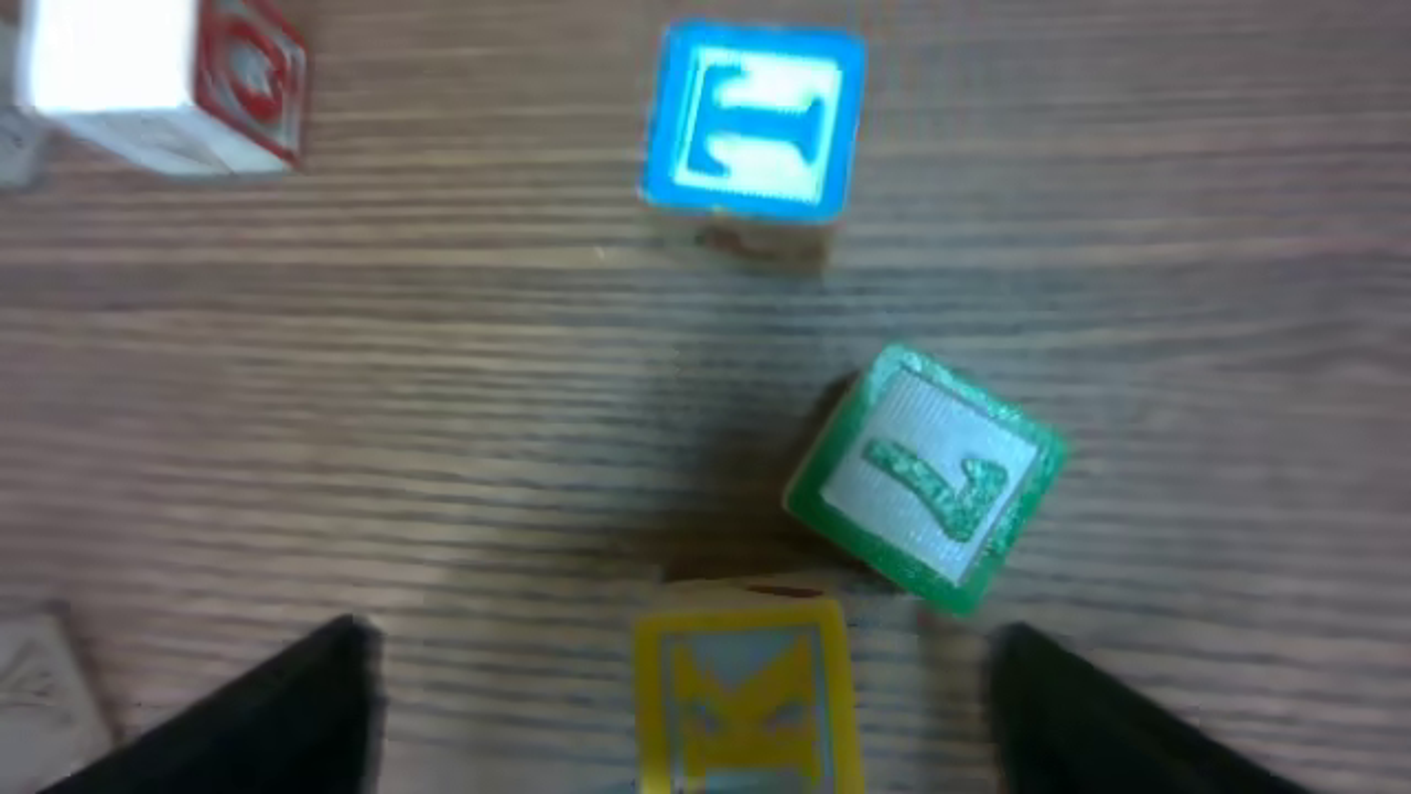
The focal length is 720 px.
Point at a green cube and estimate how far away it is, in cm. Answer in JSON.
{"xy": [927, 477], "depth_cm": 9.8}
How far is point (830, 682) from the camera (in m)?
0.097
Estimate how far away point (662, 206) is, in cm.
10.8
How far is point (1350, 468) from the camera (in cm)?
12.0
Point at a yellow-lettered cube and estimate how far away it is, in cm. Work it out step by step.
Location: (739, 695)
Edges: (633, 688), (852, 688)
Size in the image = 852 − 633 = 219 px
Physical size ≈ 3.0 cm
Depth = focal length × physical size / size in the image = 720 × 3.0 / 219 = 9.9 cm
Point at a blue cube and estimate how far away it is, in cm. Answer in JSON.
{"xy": [752, 122], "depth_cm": 10.7}
